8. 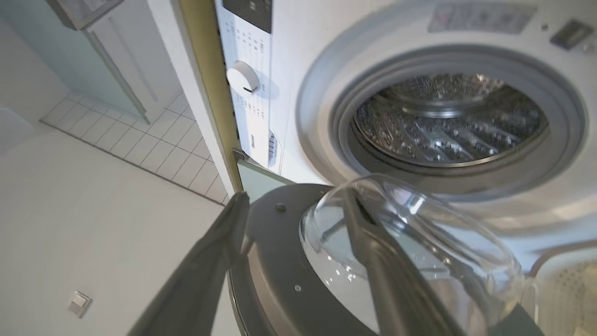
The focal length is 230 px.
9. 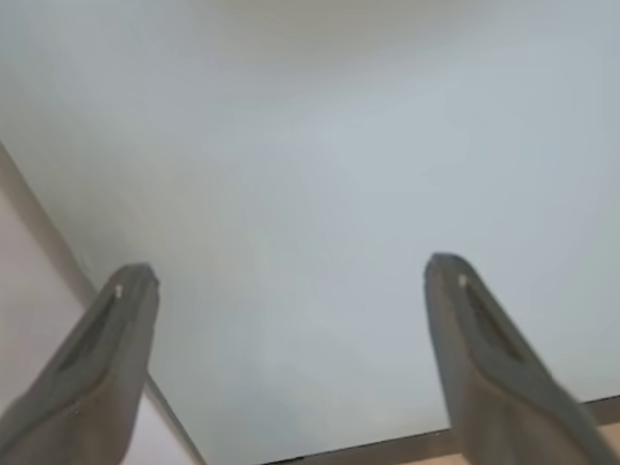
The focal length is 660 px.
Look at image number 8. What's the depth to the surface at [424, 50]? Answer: 0.244 m.
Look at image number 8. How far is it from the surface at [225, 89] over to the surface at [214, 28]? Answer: 0.113 m.
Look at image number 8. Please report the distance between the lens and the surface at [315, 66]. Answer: 0.309 m.
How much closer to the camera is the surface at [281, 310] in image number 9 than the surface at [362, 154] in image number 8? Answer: 0.095 m.
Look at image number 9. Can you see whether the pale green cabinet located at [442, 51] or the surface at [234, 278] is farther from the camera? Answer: The surface at [234, 278].
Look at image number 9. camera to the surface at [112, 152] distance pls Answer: 0.276 m.
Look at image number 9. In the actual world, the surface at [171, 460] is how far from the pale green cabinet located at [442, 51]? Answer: 0.342 m.
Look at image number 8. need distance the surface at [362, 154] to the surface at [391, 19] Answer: 0.263 m.
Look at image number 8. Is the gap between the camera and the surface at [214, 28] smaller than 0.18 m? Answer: Nope.
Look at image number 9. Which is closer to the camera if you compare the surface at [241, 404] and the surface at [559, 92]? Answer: The surface at [559, 92].
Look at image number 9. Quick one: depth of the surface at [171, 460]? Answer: 0.464 m.
